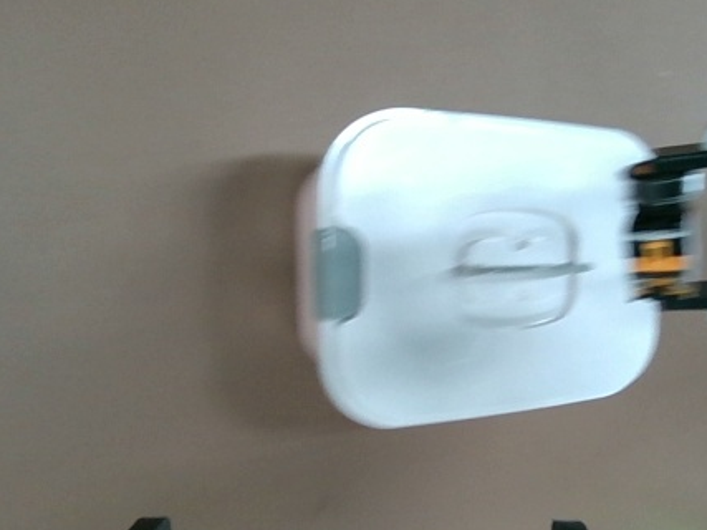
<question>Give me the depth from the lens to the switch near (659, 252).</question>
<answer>Approx. 31.7cm.</answer>
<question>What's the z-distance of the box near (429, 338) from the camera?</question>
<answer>Approx. 48.7cm.</answer>
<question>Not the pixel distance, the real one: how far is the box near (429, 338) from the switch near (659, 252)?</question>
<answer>Approx. 20.5cm.</answer>
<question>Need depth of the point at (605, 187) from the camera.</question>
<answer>Approx. 55.3cm.</answer>
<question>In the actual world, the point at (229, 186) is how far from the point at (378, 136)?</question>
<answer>Approx. 17.3cm.</answer>
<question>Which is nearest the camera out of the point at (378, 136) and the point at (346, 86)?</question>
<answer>The point at (378, 136).</answer>
